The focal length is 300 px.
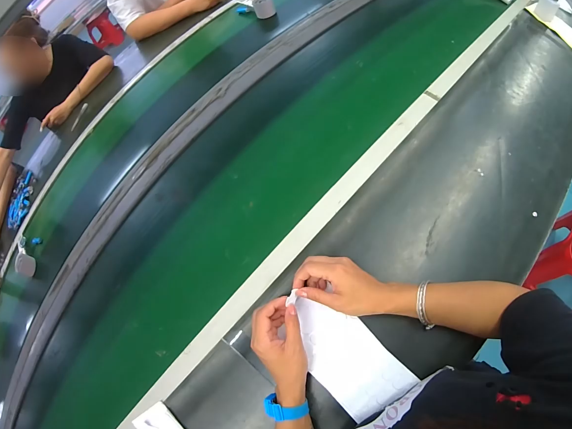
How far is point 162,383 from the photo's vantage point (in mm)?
421

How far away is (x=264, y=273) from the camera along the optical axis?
1.445 ft

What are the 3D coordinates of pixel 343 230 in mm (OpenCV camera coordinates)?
(83, 23, 437)

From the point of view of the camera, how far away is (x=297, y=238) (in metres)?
0.45

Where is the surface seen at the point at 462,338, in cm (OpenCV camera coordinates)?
(24.7, 18.1, 35.1)

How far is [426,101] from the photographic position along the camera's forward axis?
479 mm

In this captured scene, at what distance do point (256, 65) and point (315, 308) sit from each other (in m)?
0.53

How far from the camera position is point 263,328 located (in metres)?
0.35

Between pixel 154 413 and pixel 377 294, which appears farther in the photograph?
pixel 154 413

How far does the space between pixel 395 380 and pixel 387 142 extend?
1.207 ft

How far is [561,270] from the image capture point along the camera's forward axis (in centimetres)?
62.8

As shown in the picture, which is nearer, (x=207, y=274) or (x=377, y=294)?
(x=377, y=294)

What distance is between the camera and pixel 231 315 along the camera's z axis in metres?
0.43

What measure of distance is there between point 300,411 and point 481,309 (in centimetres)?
27.2

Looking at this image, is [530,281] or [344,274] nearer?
[344,274]

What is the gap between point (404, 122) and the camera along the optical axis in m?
0.47

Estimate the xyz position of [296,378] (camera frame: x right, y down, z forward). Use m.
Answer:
(0.007, 0.204, 0.339)

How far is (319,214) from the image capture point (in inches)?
17.79

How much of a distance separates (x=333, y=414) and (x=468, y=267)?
0.29 meters

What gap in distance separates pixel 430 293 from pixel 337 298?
0.12 m

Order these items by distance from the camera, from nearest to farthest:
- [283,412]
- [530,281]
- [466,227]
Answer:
[283,412], [466,227], [530,281]

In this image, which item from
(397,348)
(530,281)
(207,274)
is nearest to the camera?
(397,348)

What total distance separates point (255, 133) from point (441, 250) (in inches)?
15.23
